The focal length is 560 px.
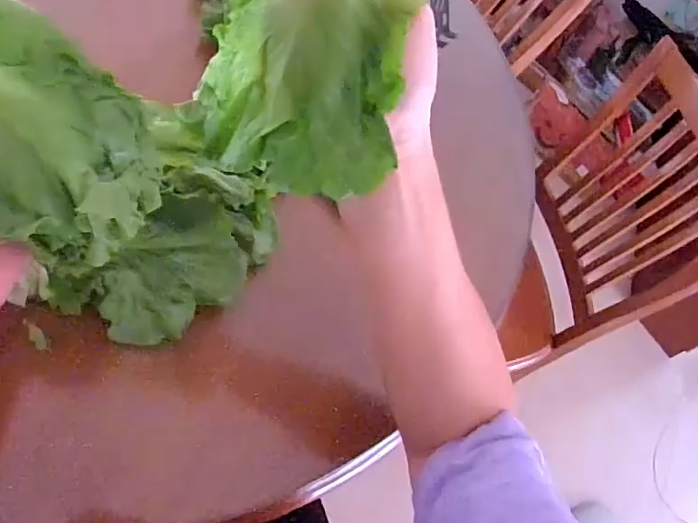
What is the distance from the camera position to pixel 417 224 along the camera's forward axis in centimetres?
28.7

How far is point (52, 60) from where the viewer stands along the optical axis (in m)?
0.226

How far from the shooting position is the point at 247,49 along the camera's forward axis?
0.235 m

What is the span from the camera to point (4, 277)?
0.835ft

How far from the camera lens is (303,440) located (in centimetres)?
39.8

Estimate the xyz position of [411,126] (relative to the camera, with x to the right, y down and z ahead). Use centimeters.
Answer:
(3.4, -6.5, 27.0)

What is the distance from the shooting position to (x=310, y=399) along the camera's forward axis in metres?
0.402

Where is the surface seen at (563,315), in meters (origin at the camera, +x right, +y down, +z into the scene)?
(0.437, 0.096, 1.039)

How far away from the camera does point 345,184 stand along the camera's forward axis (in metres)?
0.255

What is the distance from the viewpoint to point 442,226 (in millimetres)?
303

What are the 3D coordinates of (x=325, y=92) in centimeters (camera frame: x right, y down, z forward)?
(-0.7, -7.6, 24.8)

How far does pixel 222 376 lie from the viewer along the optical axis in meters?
0.379

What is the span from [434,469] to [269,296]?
0.169m

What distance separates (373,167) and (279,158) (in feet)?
0.144
